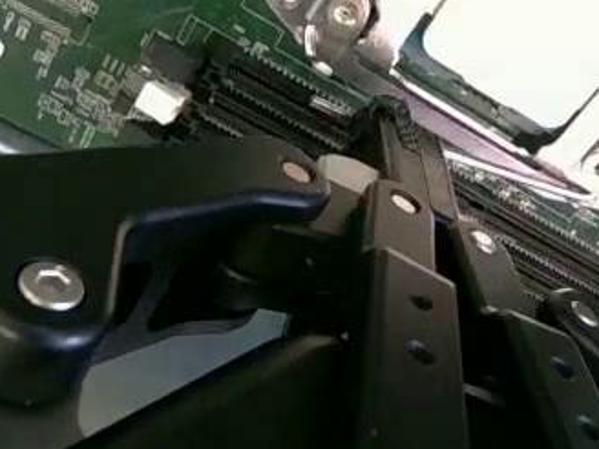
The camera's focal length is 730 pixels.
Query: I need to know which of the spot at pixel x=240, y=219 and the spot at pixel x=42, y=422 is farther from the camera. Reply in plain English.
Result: That's the spot at pixel x=240, y=219.
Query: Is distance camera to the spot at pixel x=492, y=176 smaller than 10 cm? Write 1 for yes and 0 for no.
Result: 0
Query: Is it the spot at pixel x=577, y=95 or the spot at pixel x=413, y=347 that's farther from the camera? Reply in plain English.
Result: Looks like the spot at pixel x=577, y=95.
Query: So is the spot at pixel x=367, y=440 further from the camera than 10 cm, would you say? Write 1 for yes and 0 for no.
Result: 0
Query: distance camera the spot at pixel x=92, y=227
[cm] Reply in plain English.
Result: Maybe 8.6 cm.
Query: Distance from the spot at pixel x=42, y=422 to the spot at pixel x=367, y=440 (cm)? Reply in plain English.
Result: 3.3 cm or so.
